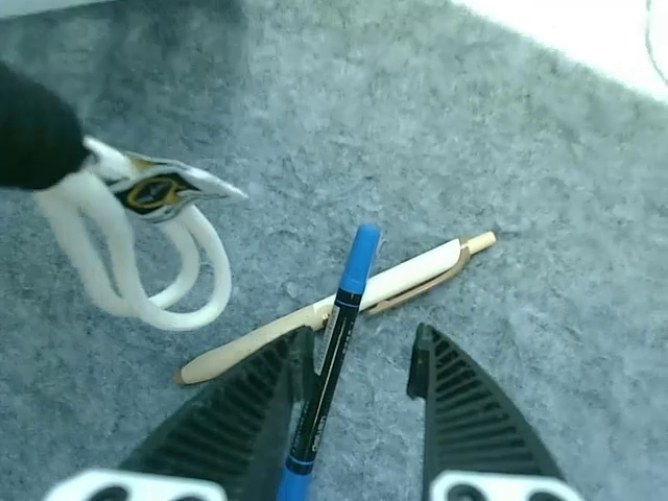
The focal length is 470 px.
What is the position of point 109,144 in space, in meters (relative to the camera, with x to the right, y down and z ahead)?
(-0.105, -0.047, 0.210)

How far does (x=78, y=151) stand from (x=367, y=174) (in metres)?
0.118

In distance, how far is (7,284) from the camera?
21.2 cm

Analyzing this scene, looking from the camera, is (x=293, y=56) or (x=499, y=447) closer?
(x=499, y=447)

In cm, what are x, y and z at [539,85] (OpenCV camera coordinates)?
(8.0, -6.9, 19.6)

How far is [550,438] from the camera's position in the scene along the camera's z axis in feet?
0.624

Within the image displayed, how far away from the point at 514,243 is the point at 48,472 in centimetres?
22.6

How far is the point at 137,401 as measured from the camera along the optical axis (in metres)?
0.205

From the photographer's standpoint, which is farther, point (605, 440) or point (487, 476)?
point (605, 440)

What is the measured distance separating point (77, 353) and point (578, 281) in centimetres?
21.6

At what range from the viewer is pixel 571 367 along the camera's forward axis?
190 millimetres

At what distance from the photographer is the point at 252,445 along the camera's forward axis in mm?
86

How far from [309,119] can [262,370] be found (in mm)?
126

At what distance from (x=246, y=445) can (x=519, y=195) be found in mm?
153

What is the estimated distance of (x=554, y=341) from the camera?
191 mm

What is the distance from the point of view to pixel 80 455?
207mm

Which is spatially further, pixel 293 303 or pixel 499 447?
pixel 293 303

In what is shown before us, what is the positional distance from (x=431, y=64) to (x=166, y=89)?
11.6 cm

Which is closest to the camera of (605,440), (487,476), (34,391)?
(487,476)

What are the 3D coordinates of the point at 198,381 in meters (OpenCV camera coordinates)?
(-0.062, 0.055, 0.200)

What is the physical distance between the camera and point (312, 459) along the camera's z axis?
188 mm

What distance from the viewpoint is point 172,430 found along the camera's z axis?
0.283 ft

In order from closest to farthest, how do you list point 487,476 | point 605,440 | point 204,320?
point 487,476 → point 204,320 → point 605,440
